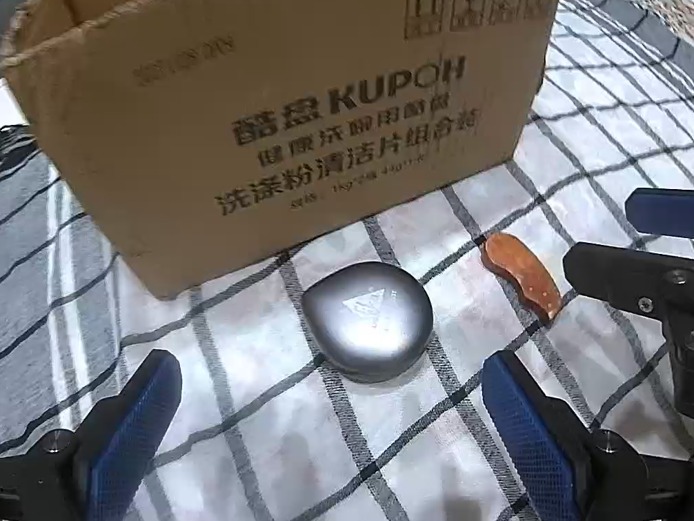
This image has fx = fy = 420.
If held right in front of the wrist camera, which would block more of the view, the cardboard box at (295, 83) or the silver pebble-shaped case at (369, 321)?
The cardboard box
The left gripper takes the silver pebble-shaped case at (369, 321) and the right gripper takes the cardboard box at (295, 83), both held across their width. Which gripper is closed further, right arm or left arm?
Left arm
